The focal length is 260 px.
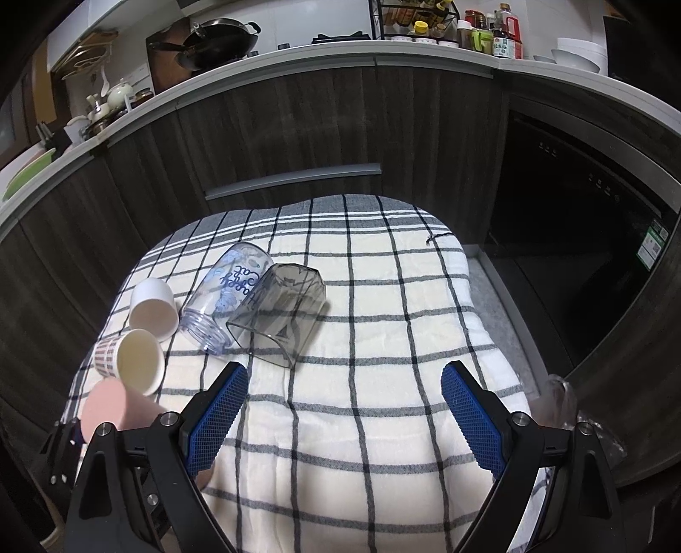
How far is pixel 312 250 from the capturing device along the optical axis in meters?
0.373

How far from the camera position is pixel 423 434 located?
0.188 m

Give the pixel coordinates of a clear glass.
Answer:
(562,400)

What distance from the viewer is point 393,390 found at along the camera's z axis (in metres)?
0.221

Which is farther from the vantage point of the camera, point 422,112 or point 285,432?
point 422,112

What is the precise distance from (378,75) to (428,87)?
0.146 m

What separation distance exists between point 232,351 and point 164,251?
1.064 feet

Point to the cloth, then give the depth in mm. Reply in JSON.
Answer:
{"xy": [383, 332], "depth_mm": 267}

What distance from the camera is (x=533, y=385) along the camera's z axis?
0.614 m

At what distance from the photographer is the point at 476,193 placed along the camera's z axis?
2.607 feet

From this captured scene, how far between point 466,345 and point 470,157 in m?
0.727

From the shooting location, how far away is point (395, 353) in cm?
24.7

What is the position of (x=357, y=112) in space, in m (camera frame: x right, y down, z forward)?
(0.036, -0.506, 0.611)

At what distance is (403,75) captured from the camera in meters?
0.521

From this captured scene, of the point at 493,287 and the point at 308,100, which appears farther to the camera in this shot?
the point at 493,287

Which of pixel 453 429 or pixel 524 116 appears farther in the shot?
pixel 524 116

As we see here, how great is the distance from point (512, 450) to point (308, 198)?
849mm

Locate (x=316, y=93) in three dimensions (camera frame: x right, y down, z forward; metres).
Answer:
(-0.078, -0.544, 0.562)

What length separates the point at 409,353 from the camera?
246 millimetres
